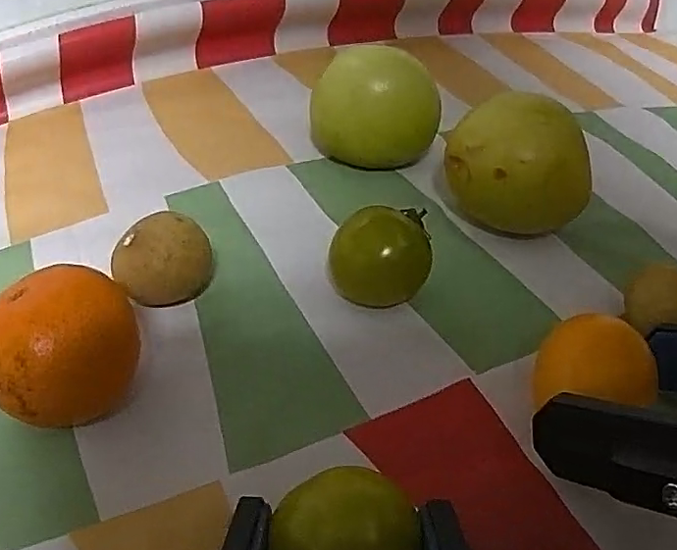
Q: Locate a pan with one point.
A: no pan visible
Q: Does the photo show a brown fruit? (Y/N)
A: Y
Q: is there a dark green tomato here
(Y/N)
A: Y
Q: Could you estimate how far the spot at pixel (x=485, y=45) is from the camera?
A: 351 mm
